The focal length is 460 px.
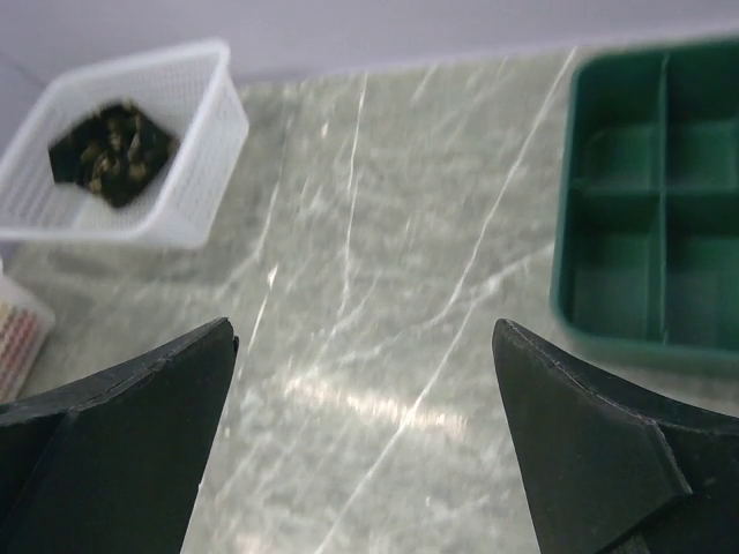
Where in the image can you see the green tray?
(663, 184)

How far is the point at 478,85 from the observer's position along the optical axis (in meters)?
0.490

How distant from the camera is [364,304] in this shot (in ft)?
1.416

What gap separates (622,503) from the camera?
0.071 meters

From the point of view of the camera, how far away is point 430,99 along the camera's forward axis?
50.9 centimetres

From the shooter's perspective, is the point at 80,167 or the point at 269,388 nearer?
the point at 269,388

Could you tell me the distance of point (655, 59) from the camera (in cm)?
33.7

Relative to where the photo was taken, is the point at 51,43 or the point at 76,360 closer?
the point at 76,360

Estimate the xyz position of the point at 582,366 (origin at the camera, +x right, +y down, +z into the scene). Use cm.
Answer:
(4.6, 2.1, 10.1)

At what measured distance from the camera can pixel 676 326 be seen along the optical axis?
324 millimetres

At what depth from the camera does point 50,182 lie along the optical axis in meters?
0.642

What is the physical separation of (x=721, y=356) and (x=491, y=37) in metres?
0.394

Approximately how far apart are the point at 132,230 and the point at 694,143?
0.511 m

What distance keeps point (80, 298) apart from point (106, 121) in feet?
0.799

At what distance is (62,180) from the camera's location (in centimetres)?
62.8

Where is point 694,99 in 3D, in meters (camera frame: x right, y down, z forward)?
(0.253, -0.140, 0.359)

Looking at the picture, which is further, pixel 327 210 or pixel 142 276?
pixel 142 276
